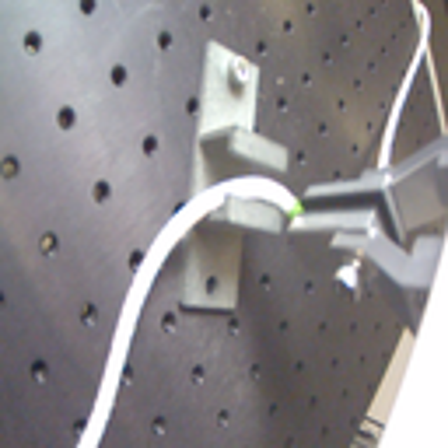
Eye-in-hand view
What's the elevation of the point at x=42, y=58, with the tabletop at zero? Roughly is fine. Around 0.00 metres
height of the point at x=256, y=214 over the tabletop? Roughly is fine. Around 0.03 metres
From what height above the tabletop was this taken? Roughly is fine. Around 0.14 metres
